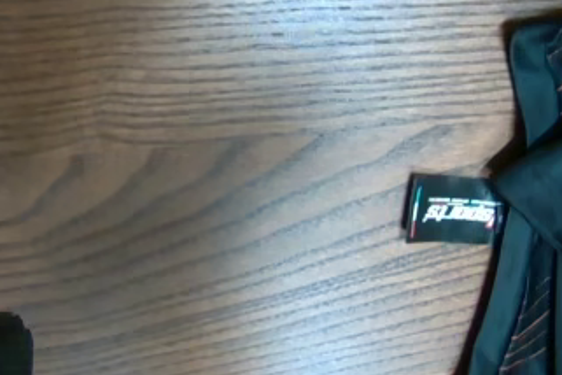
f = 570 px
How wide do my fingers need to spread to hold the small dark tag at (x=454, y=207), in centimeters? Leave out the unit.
2.8
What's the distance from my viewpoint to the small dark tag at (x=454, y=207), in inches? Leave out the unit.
9.6
